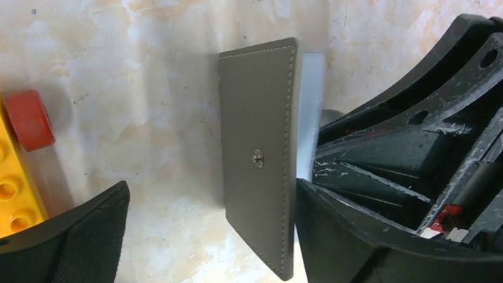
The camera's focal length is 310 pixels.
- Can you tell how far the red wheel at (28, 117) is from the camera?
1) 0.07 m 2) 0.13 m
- 2
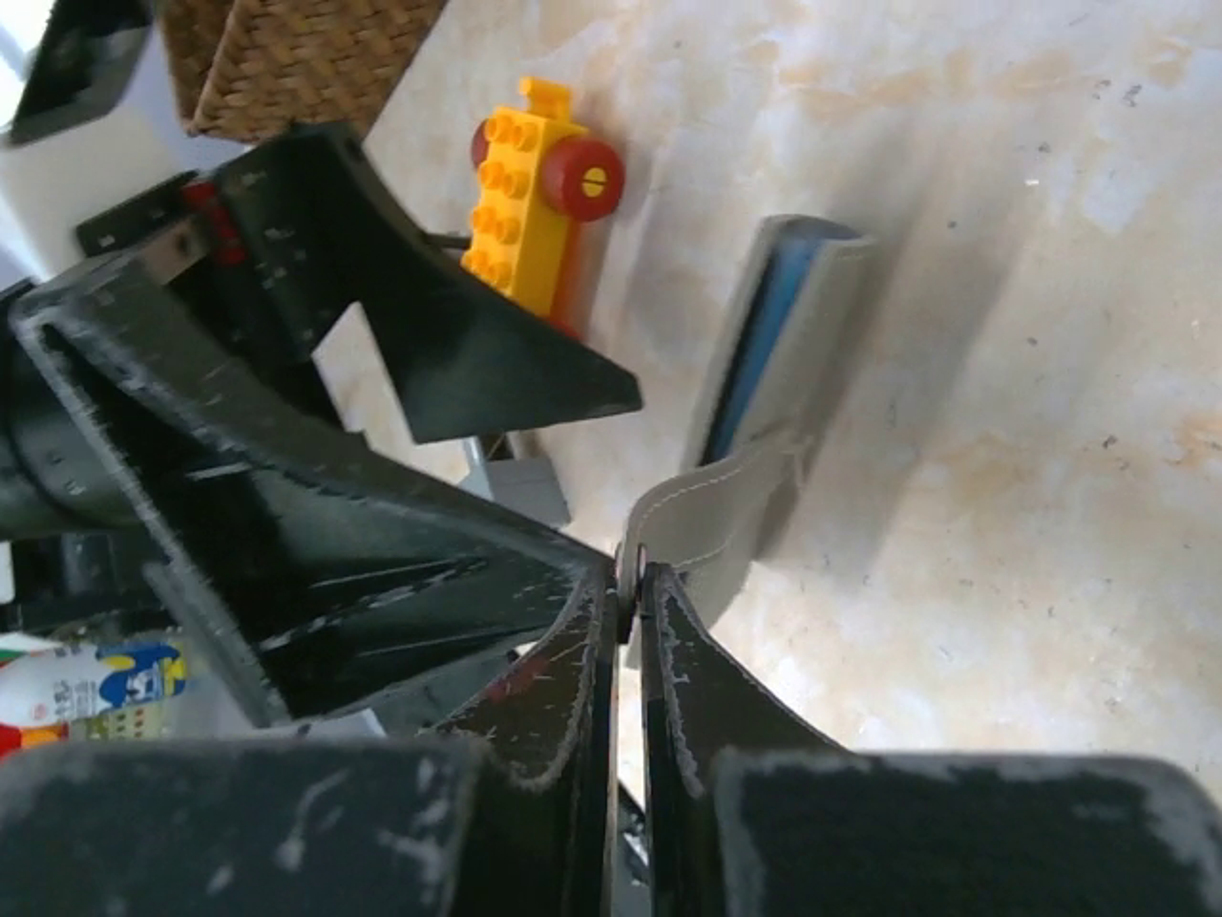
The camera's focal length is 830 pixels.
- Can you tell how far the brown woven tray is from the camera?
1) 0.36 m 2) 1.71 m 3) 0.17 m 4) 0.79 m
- 1
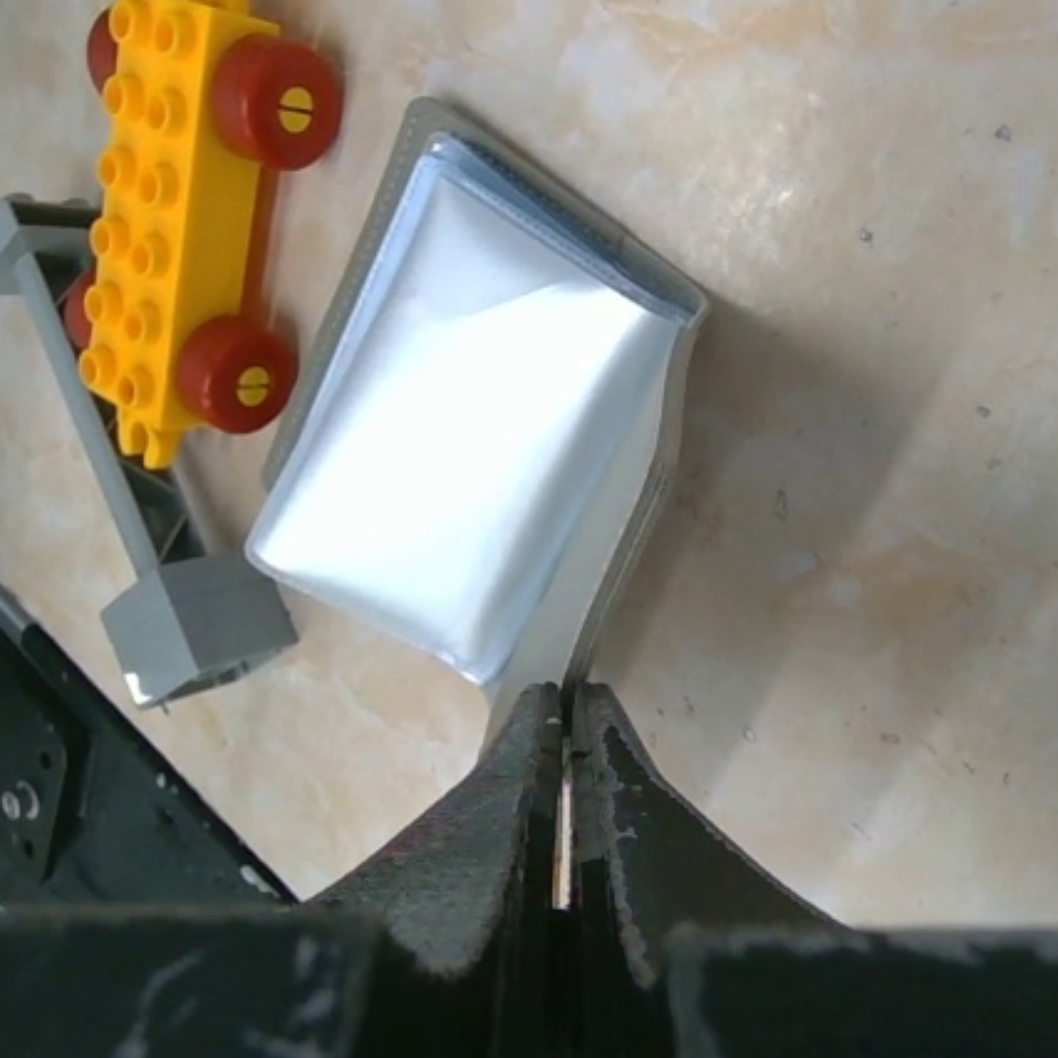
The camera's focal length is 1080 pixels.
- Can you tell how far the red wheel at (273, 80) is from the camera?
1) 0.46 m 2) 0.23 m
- 2
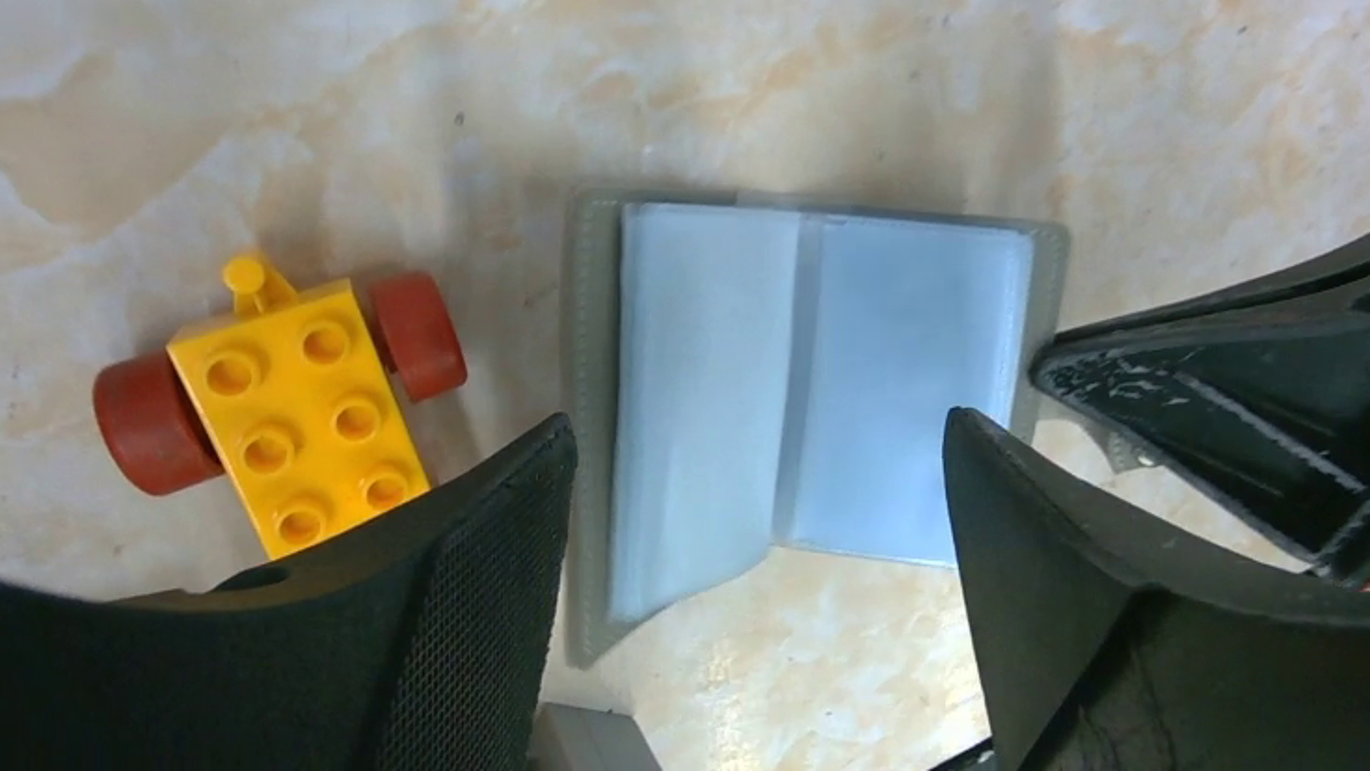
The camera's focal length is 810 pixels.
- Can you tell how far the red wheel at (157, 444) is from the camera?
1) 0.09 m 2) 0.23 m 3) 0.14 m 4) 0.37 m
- 3
